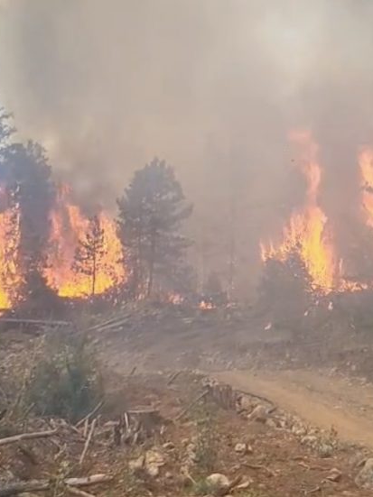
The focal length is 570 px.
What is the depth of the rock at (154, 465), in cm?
748.8
